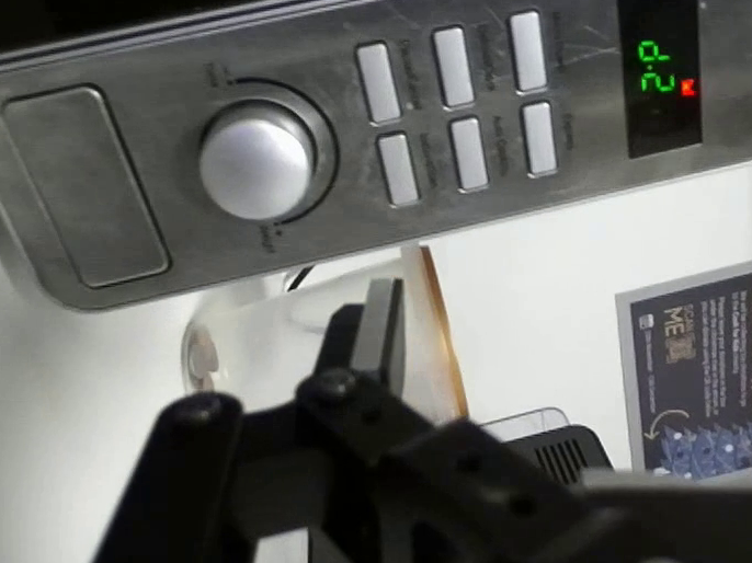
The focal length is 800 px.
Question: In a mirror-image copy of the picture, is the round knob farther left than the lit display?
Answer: no

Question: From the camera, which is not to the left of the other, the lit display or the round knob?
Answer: the lit display

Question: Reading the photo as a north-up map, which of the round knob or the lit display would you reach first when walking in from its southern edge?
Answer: the round knob

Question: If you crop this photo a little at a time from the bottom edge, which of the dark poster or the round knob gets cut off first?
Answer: the dark poster

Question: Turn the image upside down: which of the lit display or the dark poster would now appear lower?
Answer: the lit display

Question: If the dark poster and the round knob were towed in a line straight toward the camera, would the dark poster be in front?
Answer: no

